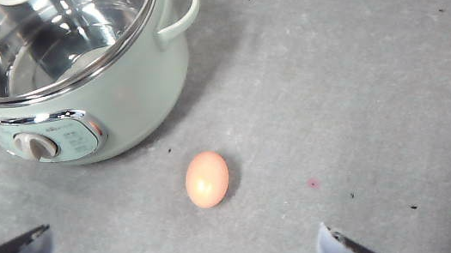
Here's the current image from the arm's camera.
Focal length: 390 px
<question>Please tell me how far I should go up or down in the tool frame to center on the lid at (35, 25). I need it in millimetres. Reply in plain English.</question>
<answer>The up/down offset of the lid at (35, 25) from the tool axis, in the end effector's frame, is 56 mm up.</answer>
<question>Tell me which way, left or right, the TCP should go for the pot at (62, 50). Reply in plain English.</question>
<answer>With respect to the fingers, the pot at (62, 50) is located on the left.</answer>
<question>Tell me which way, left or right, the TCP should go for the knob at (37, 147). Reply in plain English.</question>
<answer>With respect to the fingers, the knob at (37, 147) is located on the left.</answer>
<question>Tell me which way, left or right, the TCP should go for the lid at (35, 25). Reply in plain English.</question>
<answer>With respect to the fingers, the lid at (35, 25) is located on the left.</answer>
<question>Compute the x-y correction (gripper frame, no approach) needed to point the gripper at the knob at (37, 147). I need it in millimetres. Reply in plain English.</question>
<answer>The alignment correction needed for the knob at (37, 147) in the tool frame is 148 mm left and 49 mm down.</answer>
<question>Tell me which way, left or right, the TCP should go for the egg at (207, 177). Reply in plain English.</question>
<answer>With respect to the fingers, the egg at (207, 177) is located on the right.</answer>
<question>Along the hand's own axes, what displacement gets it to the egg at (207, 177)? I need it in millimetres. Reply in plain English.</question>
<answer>Measured from the fingertips in the gripper's own frame, the egg at (207, 177) lies 13 mm right, 76 mm down and 225 mm forward.</answer>
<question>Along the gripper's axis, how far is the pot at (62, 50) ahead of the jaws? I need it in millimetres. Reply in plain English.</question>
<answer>The pot at (62, 50) lies ahead of the gripper tips, along the gripper axis, by 391 mm.</answer>
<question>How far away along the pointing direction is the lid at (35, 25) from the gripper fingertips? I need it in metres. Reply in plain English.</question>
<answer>The approach depth from the fingertips to the lid at (35, 25) is about 0.378 m.</answer>
